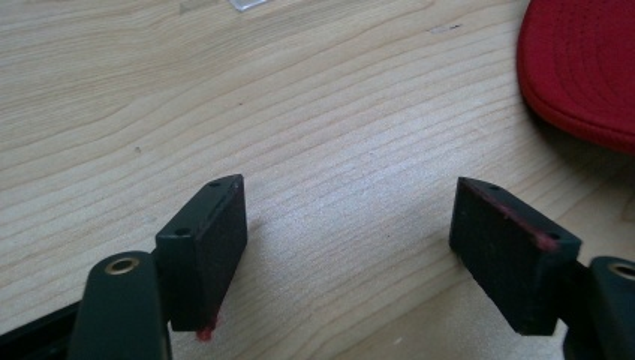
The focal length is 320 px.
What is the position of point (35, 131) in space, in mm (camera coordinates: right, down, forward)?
(-112, -20, 127)

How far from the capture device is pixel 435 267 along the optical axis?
0.333 ft

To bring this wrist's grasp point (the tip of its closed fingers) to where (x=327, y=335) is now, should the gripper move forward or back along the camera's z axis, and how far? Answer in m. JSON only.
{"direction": "back", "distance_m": 0.020}

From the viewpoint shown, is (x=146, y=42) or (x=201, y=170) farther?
(x=146, y=42)

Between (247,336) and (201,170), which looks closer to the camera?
(247,336)

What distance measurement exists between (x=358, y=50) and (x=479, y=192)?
9.9 cm

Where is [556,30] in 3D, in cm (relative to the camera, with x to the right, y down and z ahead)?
(11.0, -7.0, 14.9)

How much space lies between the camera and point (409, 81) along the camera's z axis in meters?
0.14

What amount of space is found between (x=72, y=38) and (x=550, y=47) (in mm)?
223

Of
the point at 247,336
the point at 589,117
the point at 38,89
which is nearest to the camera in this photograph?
the point at 247,336

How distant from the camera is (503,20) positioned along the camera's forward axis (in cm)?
16.2

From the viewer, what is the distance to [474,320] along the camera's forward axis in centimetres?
9.4

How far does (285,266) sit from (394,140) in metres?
0.06

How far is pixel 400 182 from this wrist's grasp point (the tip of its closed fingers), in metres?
0.02

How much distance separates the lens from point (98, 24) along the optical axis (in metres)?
0.16

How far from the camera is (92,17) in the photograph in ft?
0.53

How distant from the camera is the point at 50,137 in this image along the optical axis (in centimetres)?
12.5

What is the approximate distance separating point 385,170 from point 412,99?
0.123 feet

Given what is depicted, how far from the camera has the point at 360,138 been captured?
0.412 feet

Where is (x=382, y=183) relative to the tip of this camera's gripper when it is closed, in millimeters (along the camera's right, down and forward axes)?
(14, -5, 4)

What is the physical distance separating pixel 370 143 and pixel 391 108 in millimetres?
20

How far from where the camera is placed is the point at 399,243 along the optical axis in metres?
0.10

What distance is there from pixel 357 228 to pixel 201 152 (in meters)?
0.07

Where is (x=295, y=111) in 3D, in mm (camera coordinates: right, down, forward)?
(-9, -29, 132)

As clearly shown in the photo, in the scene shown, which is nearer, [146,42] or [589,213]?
[589,213]

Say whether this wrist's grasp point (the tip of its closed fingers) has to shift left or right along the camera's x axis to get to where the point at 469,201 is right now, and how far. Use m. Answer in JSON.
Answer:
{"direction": "right", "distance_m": 0.029}

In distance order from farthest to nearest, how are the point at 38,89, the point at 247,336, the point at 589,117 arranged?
the point at 38,89 > the point at 589,117 > the point at 247,336
